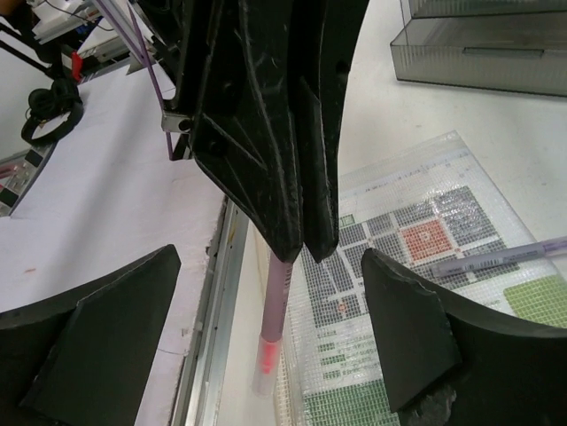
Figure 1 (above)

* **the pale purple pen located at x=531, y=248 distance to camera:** 0.265 m
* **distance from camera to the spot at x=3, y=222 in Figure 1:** 0.670 m
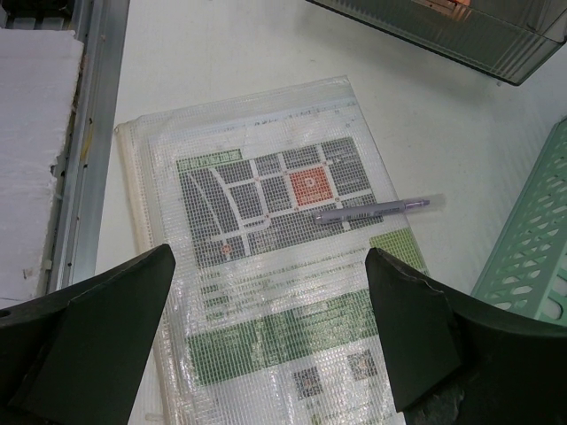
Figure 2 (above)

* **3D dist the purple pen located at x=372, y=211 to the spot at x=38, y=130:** 0.325 m
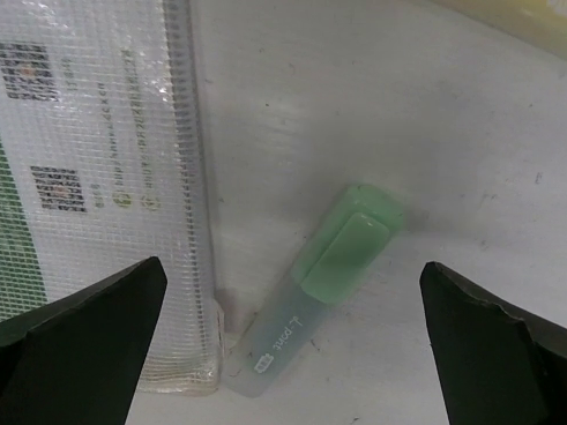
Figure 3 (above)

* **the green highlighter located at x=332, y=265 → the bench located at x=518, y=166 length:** 0.073 m
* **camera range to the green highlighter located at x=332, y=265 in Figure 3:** 0.168 m
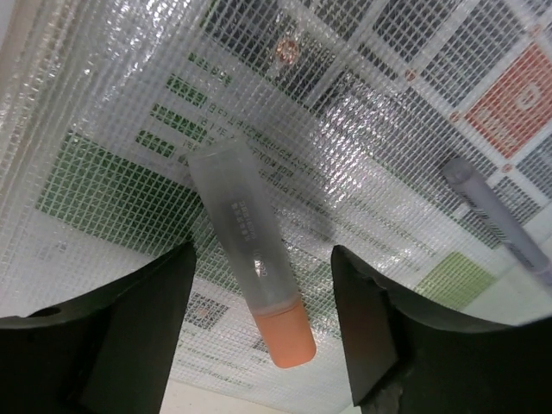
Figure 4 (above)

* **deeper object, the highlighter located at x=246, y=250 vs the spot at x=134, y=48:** The highlighter located at x=246, y=250
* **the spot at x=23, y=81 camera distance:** 0.108 m
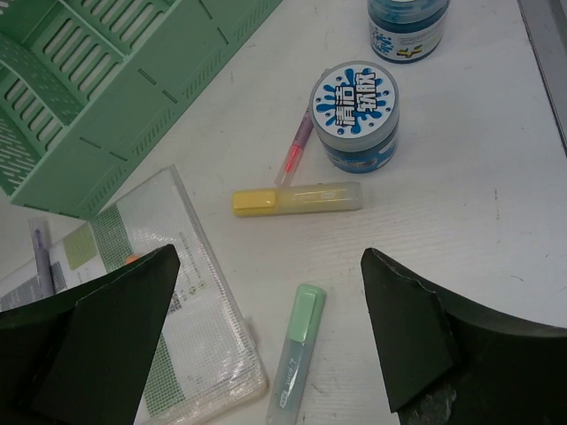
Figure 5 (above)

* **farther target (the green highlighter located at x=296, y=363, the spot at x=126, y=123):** The spot at x=126, y=123
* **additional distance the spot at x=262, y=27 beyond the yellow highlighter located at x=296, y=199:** 0.062 m
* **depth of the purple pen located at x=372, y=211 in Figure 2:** 0.306 m
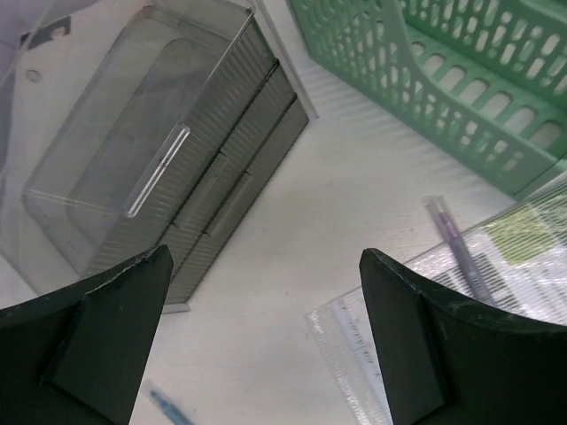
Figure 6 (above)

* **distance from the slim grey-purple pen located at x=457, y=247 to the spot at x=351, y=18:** 0.209 m
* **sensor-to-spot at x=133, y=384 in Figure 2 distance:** 0.113 m
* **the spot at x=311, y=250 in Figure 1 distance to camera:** 0.147 m
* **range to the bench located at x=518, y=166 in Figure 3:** 0.147 m
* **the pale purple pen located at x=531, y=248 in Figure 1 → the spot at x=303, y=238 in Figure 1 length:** 0.225 m
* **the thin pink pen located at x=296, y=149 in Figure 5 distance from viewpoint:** 0.317 m
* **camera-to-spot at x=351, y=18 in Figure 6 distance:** 0.270 m
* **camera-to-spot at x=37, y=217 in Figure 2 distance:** 0.301 m
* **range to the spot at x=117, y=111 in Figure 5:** 0.313 m
